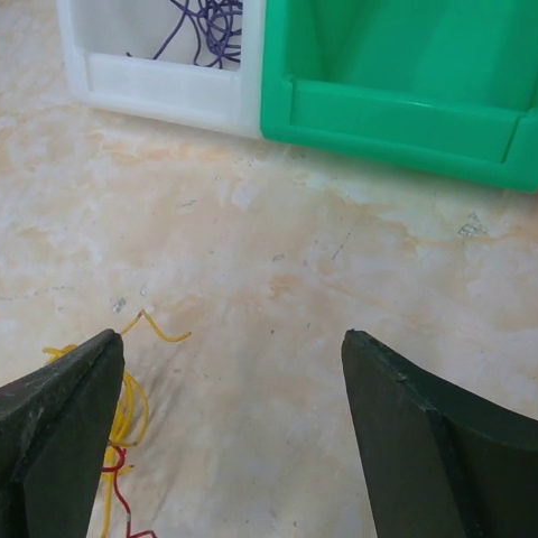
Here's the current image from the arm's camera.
Q: To center the gripper on the white bin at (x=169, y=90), go left or right?
A: left
